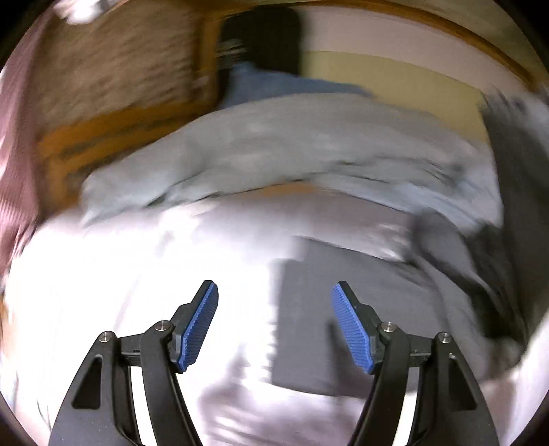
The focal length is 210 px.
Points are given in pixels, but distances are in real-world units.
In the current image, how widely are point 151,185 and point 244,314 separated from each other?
1.272 feet

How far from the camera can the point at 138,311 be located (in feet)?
0.644

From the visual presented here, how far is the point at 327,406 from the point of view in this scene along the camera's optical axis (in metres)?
0.128

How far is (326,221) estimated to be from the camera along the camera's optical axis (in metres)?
0.405

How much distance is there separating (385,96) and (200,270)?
42.08 inches

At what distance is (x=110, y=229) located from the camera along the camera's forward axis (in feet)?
1.106

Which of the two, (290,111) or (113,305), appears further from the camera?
(290,111)

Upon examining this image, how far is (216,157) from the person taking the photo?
559mm

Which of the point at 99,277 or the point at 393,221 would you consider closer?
the point at 99,277

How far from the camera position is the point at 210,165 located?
552mm

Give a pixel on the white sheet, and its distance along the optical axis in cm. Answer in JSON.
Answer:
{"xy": [137, 274], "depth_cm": 24.5}

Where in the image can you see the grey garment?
(309,329)

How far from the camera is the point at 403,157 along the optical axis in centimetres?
53.9

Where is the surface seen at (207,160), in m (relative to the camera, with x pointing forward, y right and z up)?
(0.547, -0.185, 0.190)

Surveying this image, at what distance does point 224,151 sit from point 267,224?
312mm

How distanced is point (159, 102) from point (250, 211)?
0.798m

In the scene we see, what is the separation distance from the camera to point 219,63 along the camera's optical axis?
860 mm

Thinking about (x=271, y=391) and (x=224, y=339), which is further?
(x=224, y=339)

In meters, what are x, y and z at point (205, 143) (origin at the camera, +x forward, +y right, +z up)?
(0.544, -0.193, 0.242)
